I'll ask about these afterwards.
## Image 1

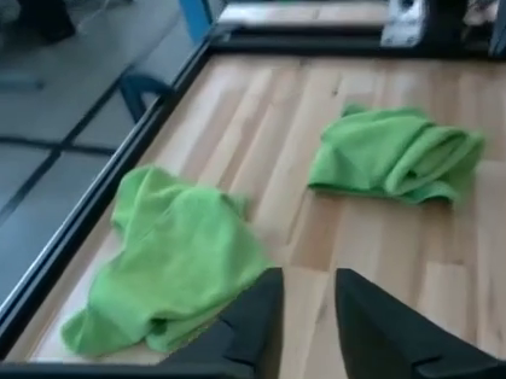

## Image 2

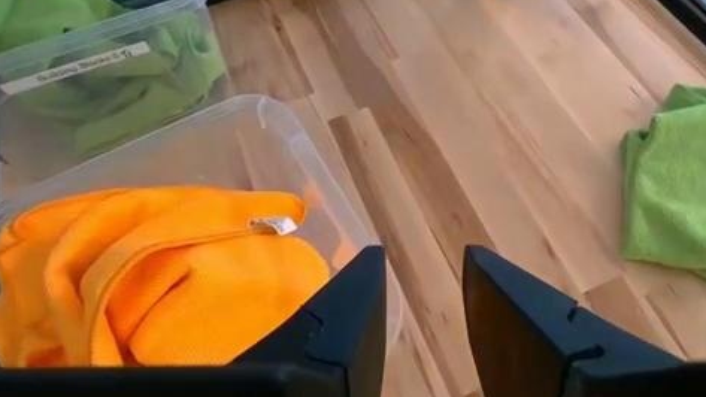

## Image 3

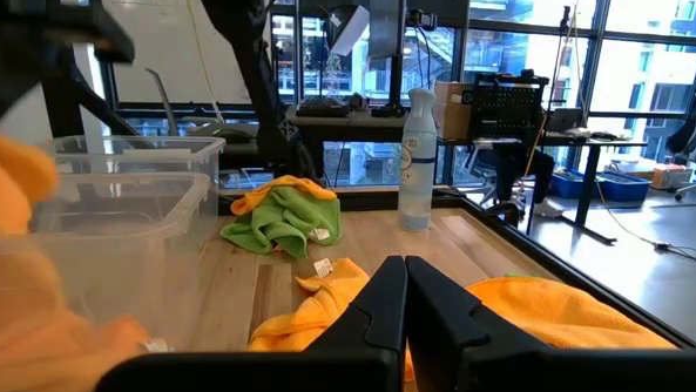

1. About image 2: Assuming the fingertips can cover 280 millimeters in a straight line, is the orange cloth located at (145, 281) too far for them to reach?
No.
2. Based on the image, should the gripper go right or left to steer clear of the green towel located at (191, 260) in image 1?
right
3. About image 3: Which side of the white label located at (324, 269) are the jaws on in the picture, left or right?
right
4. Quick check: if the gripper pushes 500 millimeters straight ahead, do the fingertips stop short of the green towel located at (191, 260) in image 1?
No.
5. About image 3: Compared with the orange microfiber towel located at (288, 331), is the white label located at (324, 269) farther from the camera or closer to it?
farther
